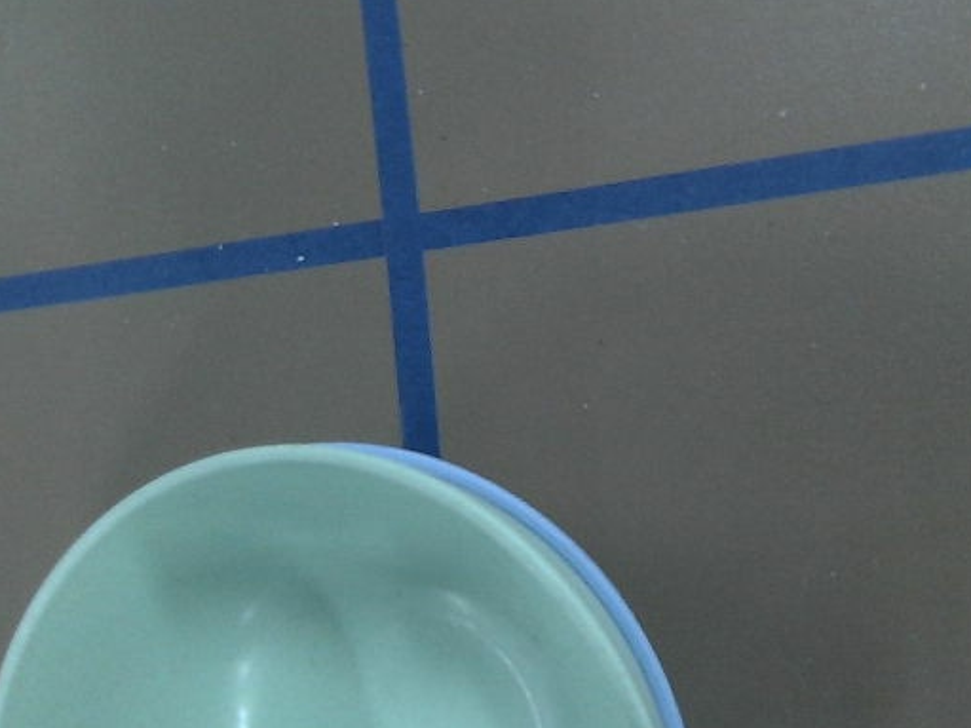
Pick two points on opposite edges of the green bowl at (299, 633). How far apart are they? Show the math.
True size ≈ 12.1 cm
Edge pixels: (16, 634), (626, 634)
Size in the image = 626 − 16 = 610 px
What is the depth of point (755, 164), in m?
0.214
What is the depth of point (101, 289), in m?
0.247
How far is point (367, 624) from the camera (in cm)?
19.9
